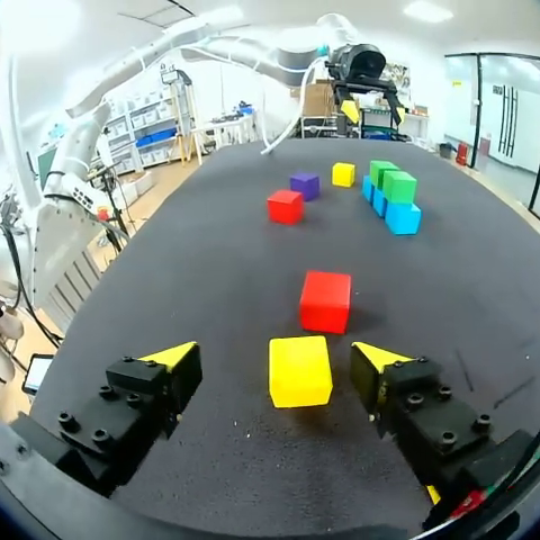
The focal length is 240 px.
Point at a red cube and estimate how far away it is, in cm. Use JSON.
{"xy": [324, 300], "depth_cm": 14.1}
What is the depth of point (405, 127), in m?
3.71
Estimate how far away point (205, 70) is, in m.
3.07
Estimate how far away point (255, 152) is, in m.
0.59
